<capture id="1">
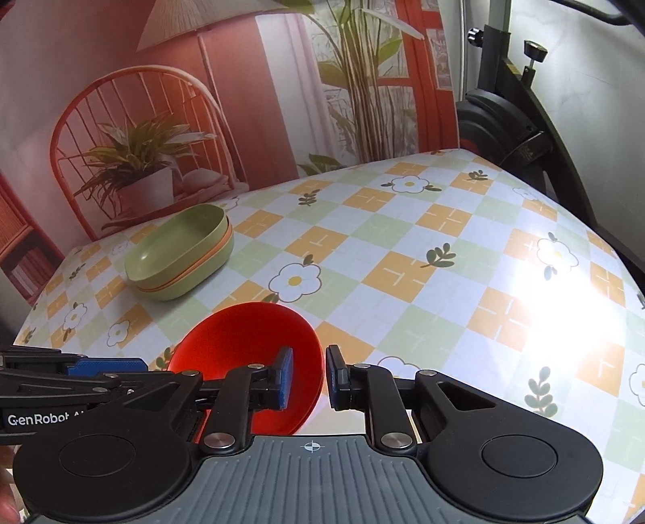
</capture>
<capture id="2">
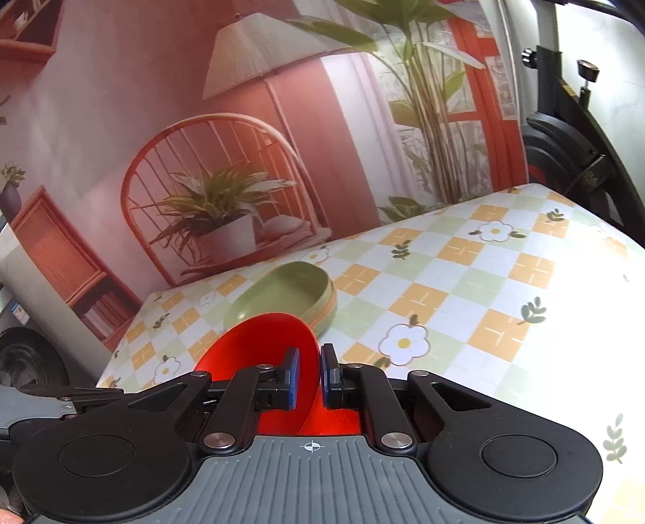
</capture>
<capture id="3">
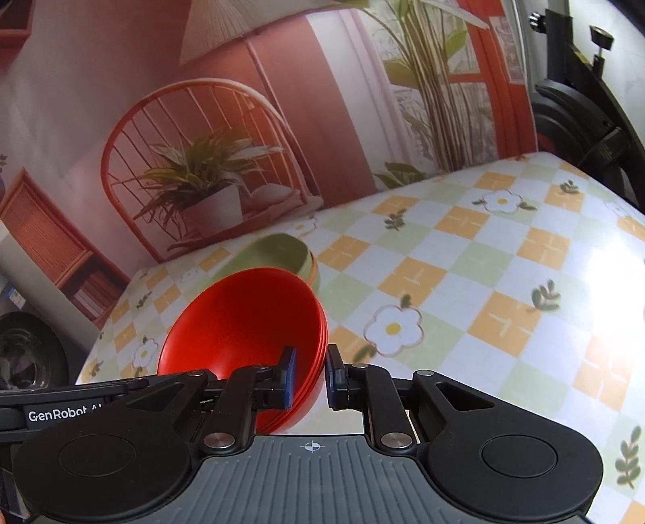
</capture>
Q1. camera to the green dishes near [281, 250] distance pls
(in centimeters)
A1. about 38.9 centimetres

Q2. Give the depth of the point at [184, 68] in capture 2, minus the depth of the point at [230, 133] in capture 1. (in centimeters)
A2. -13.5 centimetres

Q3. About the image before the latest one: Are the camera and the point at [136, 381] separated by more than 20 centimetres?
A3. yes

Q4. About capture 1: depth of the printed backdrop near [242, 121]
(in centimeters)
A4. about 53.6 centimetres

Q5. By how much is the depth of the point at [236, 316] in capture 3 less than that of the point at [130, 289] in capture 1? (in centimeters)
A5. 19.2 centimetres

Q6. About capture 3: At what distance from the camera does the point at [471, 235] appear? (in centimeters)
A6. about 31.3 centimetres

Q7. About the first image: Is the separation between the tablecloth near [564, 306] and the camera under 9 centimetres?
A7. no

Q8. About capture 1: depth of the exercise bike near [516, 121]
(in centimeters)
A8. about 47.3 centimetres

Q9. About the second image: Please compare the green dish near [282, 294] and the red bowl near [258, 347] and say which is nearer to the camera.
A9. the red bowl

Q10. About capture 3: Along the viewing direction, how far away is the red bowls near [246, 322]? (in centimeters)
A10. about 19.2 centimetres

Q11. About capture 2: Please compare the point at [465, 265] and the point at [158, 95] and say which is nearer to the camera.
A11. the point at [465, 265]

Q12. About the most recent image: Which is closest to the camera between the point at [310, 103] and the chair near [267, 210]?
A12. the point at [310, 103]

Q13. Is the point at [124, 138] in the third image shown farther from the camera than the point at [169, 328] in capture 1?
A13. yes

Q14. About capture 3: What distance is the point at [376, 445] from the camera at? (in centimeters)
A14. about 5.5 centimetres

